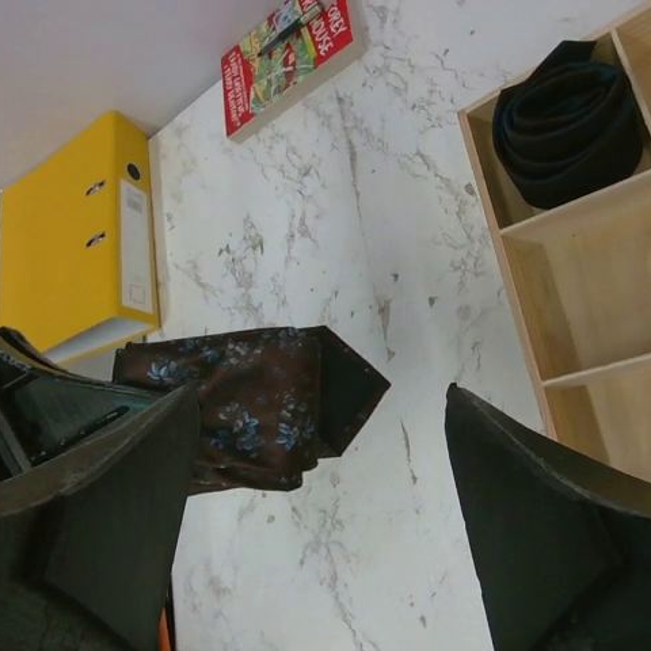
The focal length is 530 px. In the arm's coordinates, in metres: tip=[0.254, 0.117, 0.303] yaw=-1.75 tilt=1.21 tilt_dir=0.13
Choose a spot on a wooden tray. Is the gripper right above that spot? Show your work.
Wooden tray: at (635, 278)
Going straight down, the gripper lands at: (585, 428)
Gap right in the picture ~ 0.043 m
Gap up in the picture ~ 0.099 m
Picture right, in the arm's axes = (cos(yaw), sin(yaw)) = (cos(-1.75), sin(-1.75)) = (-0.178, -0.984)
Picture up, in the arm's axes = (-sin(yaw), cos(yaw)) = (0.984, -0.178)
Move = gap right * picture right + gap up * picture up = 0.043 * (-0.178, -0.984) + 0.099 * (0.984, -0.178) = (0.090, -0.060) m
Goal = tip + move = (0.254, 0.117) + (0.090, -0.060) = (0.344, 0.057) m
Length of the move = sqrt(0.090**2 + (-0.060)**2) = 0.108 m
Lined up (within 0.02 m)? 0.108 >= 0.02, so no
